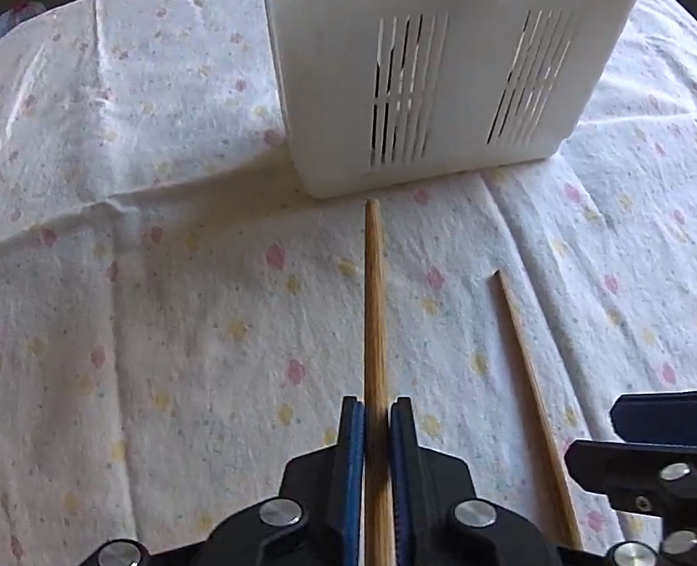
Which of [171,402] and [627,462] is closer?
[627,462]

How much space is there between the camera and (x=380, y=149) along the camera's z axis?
0.208 m

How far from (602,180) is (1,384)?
31.0 centimetres

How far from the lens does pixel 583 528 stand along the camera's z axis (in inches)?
6.54

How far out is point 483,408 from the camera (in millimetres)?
189

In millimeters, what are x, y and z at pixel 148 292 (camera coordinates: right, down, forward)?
(-87, 4, 213)

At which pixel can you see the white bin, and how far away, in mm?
(443, 17), 152 mm

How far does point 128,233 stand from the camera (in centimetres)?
22.6

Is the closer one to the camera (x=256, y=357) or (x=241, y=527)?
(x=241, y=527)

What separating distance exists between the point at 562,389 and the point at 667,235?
11.0cm

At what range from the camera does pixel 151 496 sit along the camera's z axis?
0.173m

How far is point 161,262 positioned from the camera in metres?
0.219

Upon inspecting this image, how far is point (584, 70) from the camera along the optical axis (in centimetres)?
18.6

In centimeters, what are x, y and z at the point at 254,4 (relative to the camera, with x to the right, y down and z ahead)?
(-6.7, -19.1, 31.2)

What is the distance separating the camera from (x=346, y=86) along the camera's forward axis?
0.173 meters

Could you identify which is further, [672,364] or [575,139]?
[575,139]

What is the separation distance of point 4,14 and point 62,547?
1857mm

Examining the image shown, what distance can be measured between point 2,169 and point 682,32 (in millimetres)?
502
